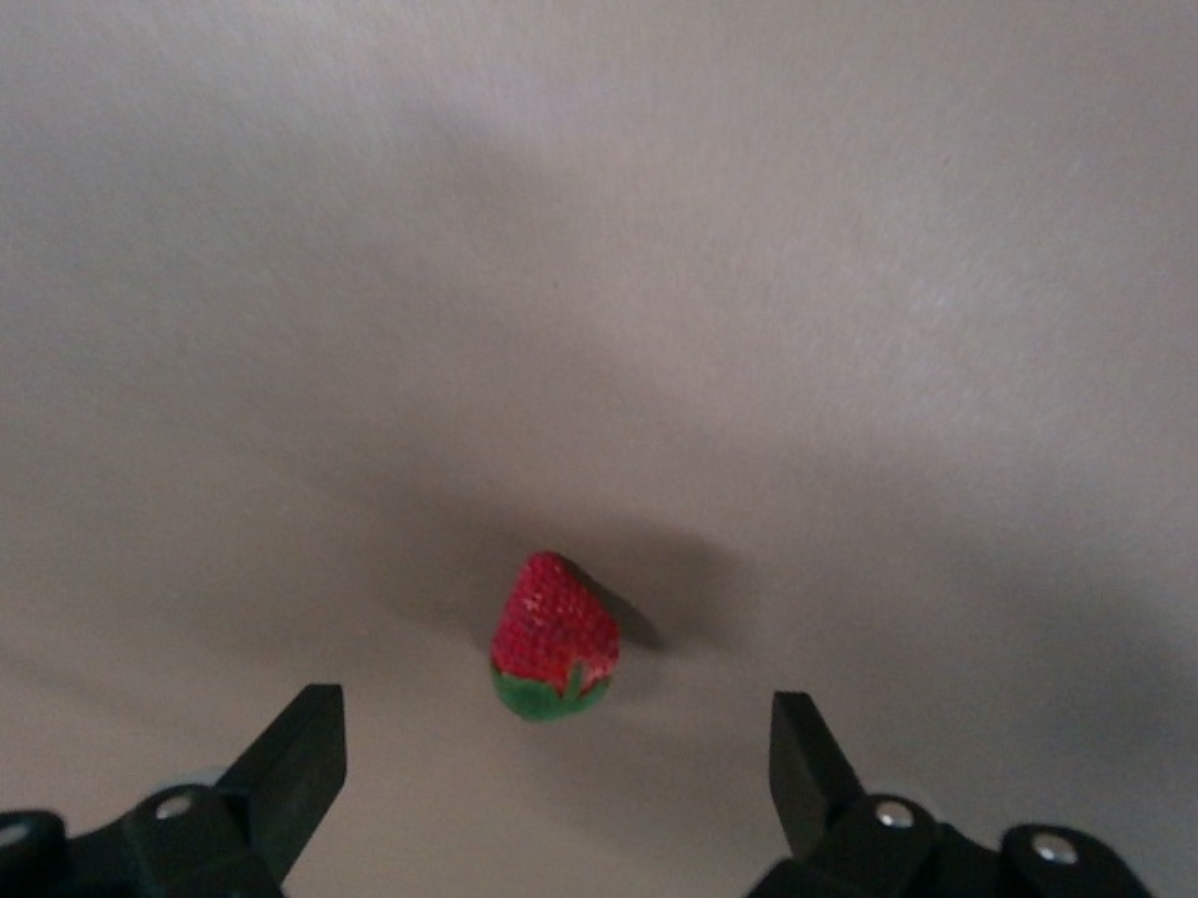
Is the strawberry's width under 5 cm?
Yep

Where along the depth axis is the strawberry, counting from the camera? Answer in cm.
16.5 cm

